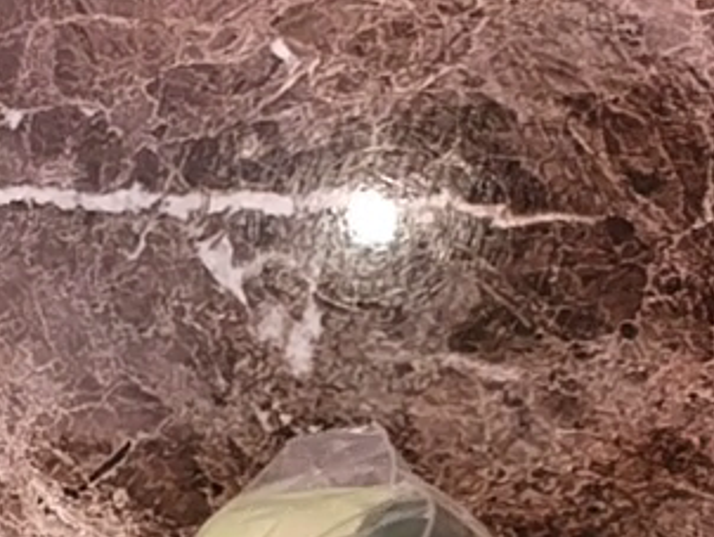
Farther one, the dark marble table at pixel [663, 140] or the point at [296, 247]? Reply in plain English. The farther one is the point at [296, 247].
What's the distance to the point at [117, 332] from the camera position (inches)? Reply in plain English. About 8.0 inches from the camera.
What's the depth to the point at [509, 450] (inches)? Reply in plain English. Approximately 6.3 inches.
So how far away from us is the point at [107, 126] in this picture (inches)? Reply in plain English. About 8.6 inches.
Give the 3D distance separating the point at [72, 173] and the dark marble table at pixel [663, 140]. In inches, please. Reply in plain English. Just about 6.1 inches.
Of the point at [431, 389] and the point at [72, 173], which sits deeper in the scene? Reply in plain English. Probably the point at [72, 173].
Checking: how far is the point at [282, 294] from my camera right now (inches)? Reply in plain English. It's about 7.3 inches away.
